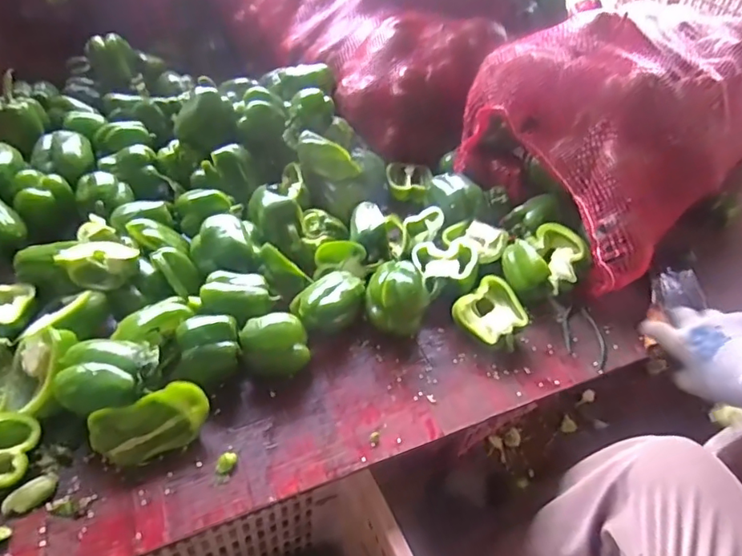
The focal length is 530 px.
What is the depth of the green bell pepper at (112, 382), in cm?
56.7
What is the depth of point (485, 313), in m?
0.678
